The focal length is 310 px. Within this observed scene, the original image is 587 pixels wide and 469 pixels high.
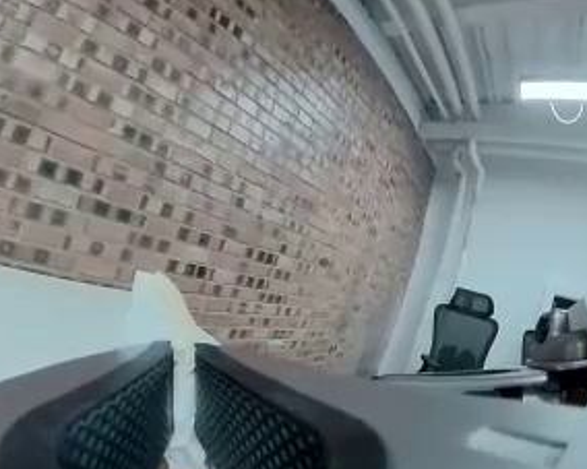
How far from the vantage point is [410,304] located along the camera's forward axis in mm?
3373

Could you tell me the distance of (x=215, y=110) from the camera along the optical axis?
1032mm

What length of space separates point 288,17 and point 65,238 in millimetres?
1318

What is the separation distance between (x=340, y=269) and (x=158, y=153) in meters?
1.44

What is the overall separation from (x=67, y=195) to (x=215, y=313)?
767mm

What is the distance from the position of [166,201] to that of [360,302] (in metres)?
1.87

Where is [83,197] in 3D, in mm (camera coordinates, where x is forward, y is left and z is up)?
(719, 569, 94)

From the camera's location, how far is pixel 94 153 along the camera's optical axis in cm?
71.5

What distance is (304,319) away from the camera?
1.83m

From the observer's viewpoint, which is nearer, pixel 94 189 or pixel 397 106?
pixel 94 189

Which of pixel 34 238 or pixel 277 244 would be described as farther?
pixel 277 244

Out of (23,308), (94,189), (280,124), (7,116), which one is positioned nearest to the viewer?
(23,308)

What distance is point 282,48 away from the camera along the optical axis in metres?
1.25

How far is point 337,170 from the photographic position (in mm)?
1796

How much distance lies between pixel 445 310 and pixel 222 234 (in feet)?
6.36

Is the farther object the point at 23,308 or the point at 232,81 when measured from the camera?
the point at 232,81

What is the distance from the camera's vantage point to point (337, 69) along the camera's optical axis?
5.382 feet

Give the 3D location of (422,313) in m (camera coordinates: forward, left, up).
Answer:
(3.147, -1.262, -0.755)

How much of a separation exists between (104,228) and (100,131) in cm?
29.1

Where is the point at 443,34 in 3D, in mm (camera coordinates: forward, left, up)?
(1905, -1095, 1268)

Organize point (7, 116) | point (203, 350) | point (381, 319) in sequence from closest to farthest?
point (203, 350) < point (7, 116) < point (381, 319)

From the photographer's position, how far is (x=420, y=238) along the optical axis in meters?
3.50

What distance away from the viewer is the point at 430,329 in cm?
303.7
